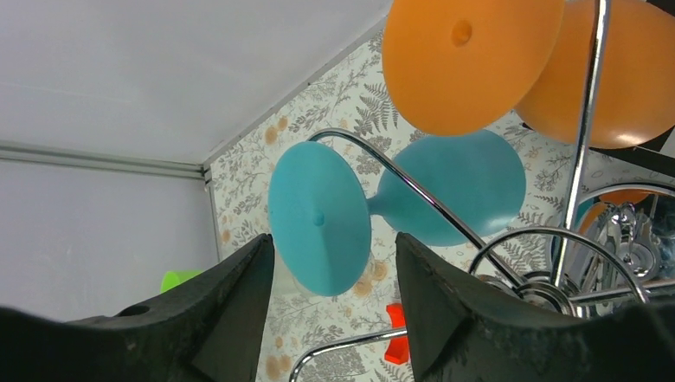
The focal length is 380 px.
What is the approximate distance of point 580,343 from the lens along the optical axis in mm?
41

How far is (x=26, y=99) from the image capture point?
58.8 centimetres

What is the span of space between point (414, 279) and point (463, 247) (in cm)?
38.6

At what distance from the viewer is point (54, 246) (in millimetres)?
702

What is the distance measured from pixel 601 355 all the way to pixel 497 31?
0.116 m

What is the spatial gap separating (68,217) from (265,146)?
0.414 m

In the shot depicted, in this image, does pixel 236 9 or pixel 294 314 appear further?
pixel 294 314

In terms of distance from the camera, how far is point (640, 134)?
20.9 centimetres

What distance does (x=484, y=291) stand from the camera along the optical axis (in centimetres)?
8.7

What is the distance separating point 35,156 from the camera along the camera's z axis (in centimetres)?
71.7

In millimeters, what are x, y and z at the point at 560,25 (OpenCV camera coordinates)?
(64, -48, 108)

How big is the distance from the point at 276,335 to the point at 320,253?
1.905ft

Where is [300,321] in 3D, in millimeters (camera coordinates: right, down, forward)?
(-65, 232, 660)

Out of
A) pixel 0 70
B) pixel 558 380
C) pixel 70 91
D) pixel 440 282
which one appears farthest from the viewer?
pixel 70 91

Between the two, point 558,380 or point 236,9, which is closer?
point 558,380

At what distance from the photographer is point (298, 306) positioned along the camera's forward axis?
2.189 ft

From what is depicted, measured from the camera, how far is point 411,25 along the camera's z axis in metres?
0.155
